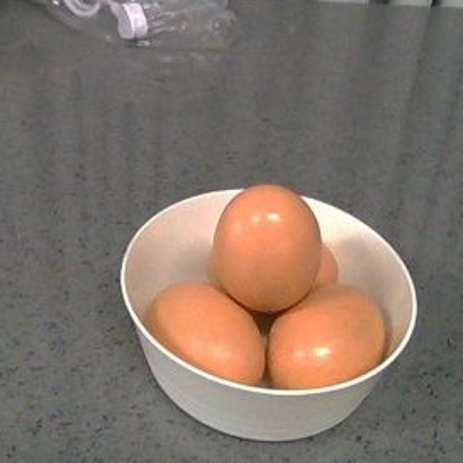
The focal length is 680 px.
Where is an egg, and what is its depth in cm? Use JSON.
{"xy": [195, 321], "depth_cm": 25.9}
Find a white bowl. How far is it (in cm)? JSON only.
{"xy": [168, 250], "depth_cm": 30.3}
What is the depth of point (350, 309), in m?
0.260
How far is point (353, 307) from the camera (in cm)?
26.1
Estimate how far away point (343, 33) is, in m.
0.619
